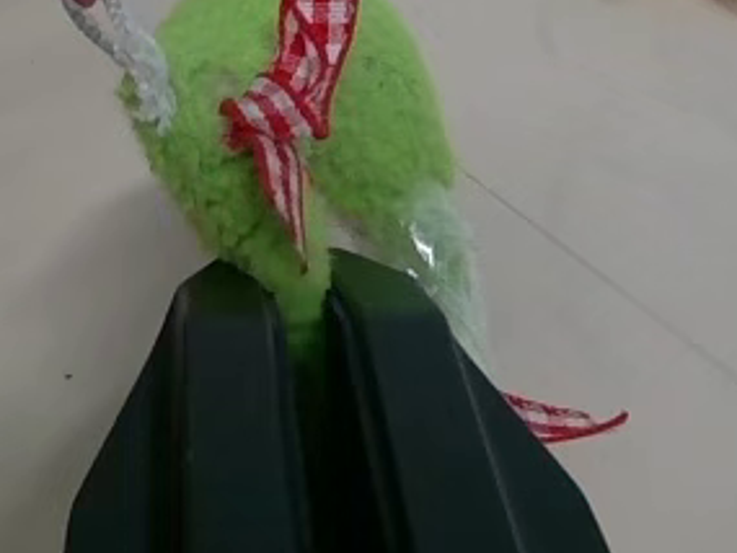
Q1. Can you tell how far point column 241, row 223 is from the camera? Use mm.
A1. Close to 87 mm.

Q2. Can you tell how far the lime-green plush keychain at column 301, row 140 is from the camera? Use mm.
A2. Close to 92 mm.

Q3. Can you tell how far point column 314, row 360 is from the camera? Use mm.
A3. Close to 84 mm.

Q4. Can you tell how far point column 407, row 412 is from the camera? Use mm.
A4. Close to 71 mm.

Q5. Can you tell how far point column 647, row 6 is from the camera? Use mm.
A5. Close to 337 mm.

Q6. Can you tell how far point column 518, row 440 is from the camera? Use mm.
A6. Close to 74 mm.

